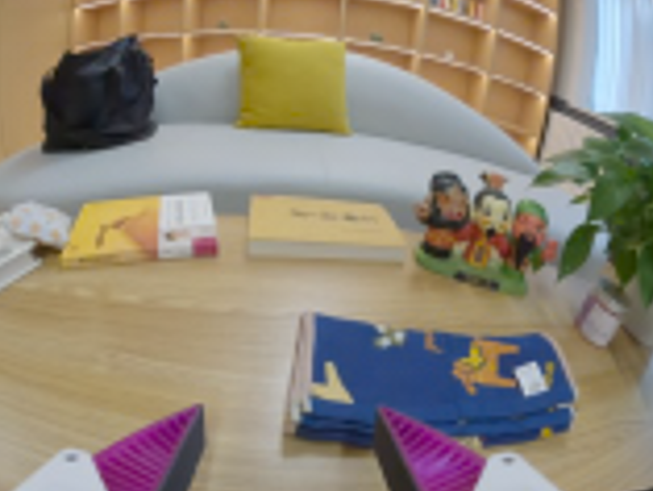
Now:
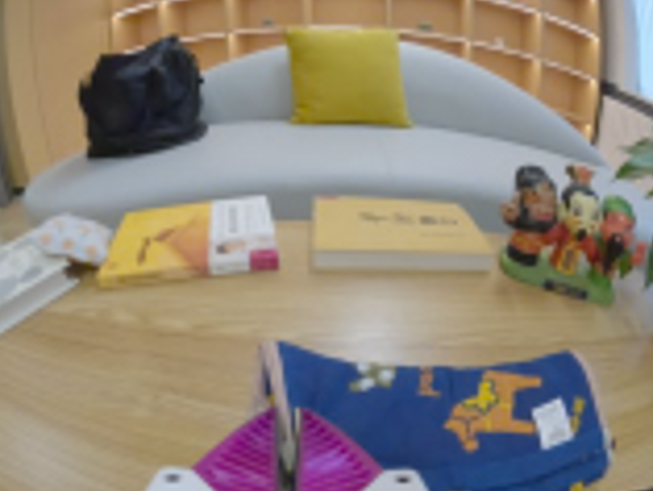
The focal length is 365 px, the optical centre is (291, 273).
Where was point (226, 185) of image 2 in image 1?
[172, 182]
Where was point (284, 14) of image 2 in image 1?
[240, 17]
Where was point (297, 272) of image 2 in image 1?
[234, 258]
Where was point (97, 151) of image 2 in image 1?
[53, 145]
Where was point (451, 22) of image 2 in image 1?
[402, 34]
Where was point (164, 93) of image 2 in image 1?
[120, 92]
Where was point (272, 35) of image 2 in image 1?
[225, 37]
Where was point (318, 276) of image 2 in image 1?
[251, 262]
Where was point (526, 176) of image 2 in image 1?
[441, 181]
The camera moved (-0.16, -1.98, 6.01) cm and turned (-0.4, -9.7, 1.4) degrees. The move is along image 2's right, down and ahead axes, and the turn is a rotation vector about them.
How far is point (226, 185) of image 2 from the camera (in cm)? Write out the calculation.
In image 1: (172, 182)
Lens distortion: too large to triangulate
Estimated depth ≈ 77.6 cm
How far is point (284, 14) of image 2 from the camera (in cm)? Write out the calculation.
In image 1: (240, 17)
Lens distortion: too large to triangulate
Estimated depth ≈ 218.3 cm
